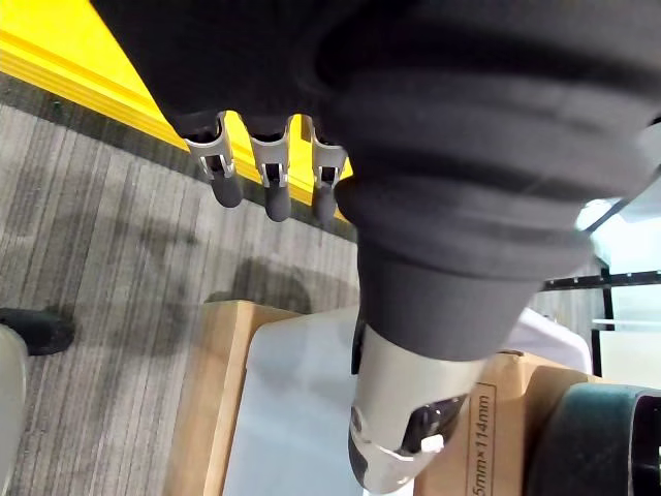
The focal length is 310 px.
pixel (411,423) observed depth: 8 centimeters.
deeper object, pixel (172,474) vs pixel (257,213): Pixel (257,213).
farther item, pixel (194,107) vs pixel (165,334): Pixel (165,334).
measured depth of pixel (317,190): 16 centimeters.
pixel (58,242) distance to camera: 46 centimeters.
